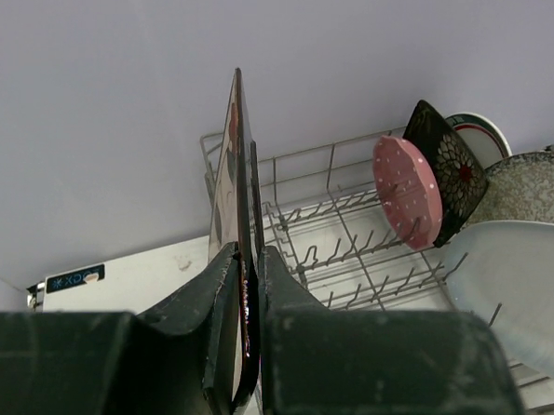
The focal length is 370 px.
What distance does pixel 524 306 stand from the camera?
0.495m

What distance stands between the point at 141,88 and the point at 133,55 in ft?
0.148

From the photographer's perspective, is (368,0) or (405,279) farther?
(405,279)

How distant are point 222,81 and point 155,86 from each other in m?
0.086

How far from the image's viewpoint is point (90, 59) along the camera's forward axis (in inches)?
16.11

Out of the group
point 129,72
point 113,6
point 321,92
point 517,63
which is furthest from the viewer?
point 517,63

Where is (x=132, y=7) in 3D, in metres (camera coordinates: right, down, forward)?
(-0.154, -0.213, 0.383)

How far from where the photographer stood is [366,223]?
28.26 inches

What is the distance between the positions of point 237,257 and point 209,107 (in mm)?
422

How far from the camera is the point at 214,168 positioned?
1.977 feet

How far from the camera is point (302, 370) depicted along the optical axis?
3.1cm

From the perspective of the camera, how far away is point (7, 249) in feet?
1.961

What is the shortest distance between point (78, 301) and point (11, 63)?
0.431m

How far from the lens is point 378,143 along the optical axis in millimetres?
627

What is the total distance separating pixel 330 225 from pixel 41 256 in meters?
0.536

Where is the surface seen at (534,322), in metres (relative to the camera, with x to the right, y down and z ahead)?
(0.339, 0.151, 0.486)

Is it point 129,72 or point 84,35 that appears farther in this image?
point 129,72

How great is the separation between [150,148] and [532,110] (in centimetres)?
72.7

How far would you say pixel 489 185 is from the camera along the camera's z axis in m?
0.505

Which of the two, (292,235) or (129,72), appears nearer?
(129,72)

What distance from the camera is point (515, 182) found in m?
0.524

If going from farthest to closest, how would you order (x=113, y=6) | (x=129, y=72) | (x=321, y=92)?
(x=321, y=92) → (x=129, y=72) → (x=113, y=6)

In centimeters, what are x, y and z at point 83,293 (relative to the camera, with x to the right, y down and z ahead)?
(-36.0, 16.0, 66.3)
